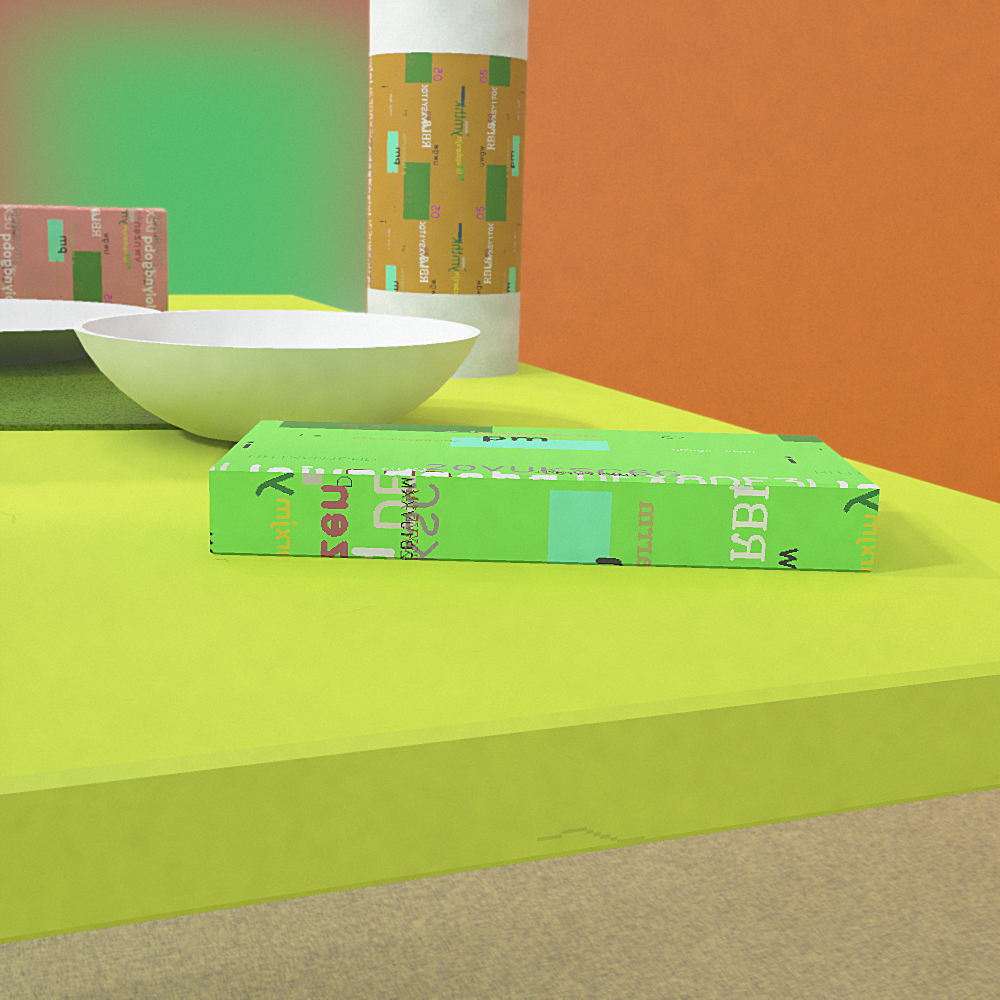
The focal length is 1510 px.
How far from the camera would you say the surface at (x=202, y=570) is? In centimetres, please. -> 35.7
How far from the camera would you say the box at (x=542, y=497) is? In centimetres, please. -> 36.8
How far from the camera would you say the surface at (x=579, y=513) is? In centimetres, please. -> 36.9
How far from the camera would you say the surface at (x=336, y=326) is? In centimetres, please. -> 60.7
